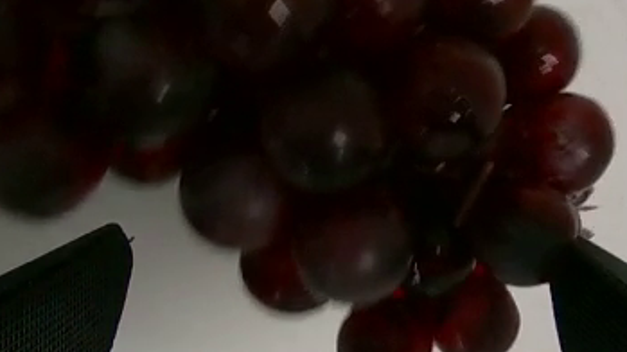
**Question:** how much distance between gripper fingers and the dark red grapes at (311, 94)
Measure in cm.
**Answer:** About 5.1 centimetres

